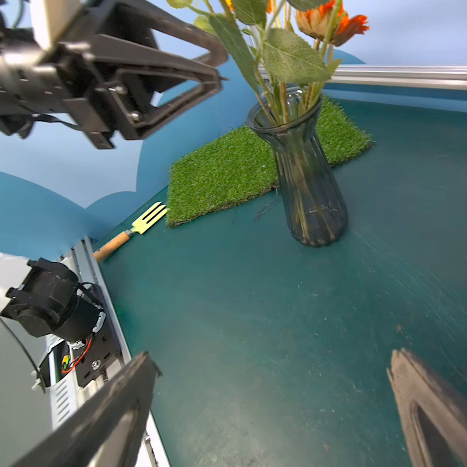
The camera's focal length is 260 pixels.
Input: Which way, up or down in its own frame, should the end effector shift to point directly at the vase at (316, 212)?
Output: Down
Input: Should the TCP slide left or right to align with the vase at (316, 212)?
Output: Right
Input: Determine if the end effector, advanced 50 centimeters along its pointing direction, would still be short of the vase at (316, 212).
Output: No
